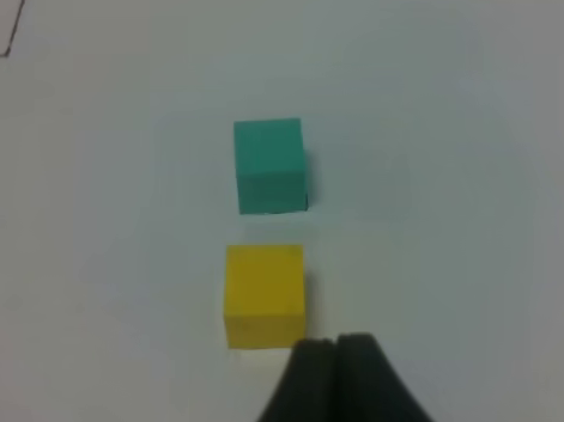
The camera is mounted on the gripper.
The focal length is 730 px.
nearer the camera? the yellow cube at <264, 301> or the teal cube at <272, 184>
The yellow cube is closest.
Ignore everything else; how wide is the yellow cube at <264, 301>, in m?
I'd say 0.039 m.
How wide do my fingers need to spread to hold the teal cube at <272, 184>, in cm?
My estimate is 4.0 cm.
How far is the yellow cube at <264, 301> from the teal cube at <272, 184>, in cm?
Estimated: 8.3 cm.
